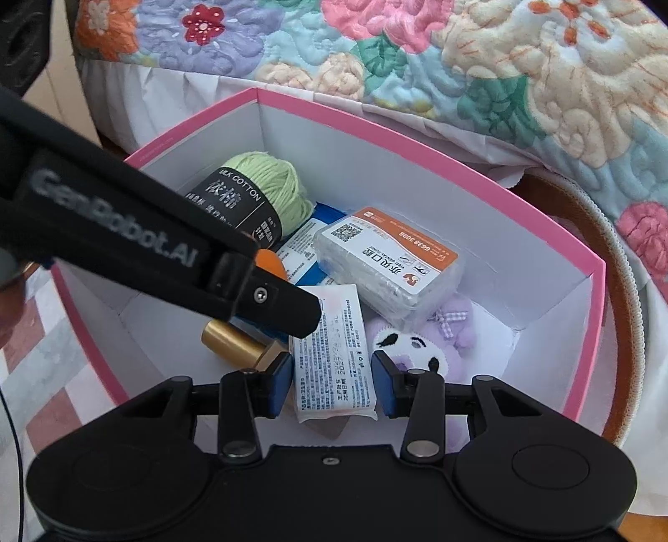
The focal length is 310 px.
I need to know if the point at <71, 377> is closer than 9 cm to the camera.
nope

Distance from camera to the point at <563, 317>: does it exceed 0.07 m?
yep

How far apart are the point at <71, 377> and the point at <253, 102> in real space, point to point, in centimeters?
27.7 cm

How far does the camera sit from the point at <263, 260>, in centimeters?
18.9 cm

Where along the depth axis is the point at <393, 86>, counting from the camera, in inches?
7.6 in

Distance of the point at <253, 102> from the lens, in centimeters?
21.7 cm

